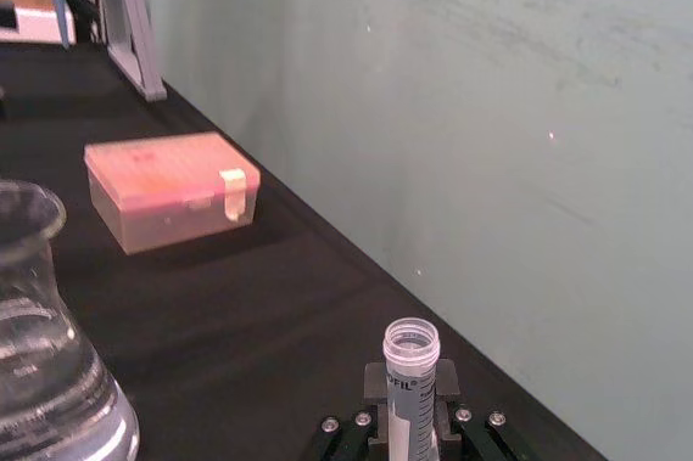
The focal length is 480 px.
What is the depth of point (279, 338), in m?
0.340
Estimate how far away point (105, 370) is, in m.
0.224
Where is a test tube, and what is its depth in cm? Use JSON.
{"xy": [404, 371], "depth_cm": 14.3}
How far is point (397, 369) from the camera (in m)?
0.143
